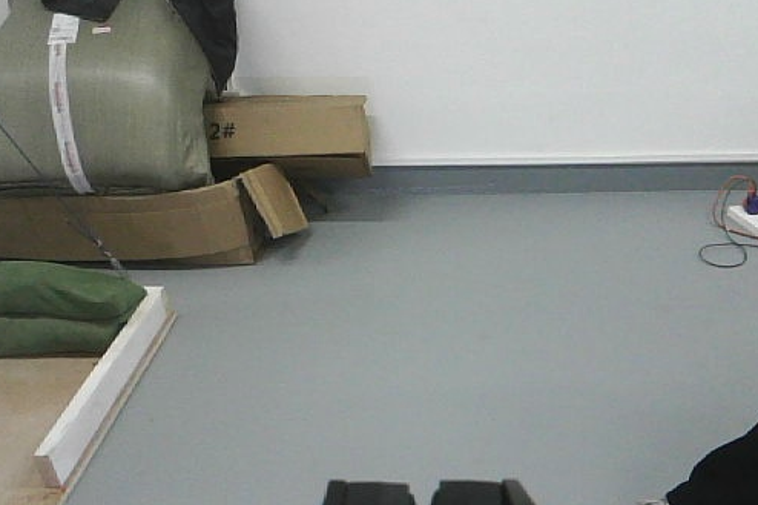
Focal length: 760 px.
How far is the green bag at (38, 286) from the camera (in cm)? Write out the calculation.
Real span ≈ 12.6 cm
Edge pixels: (38, 315), (39, 263)
Span in the image = √((39 - 38)² + (315 - 263)²) = 52 px
Distance from the camera = focal length · real span / span in the image = 760 · 12.6 / 52 = 184.2 cm
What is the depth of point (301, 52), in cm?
243.2
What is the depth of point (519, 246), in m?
2.298
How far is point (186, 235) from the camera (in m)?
2.147
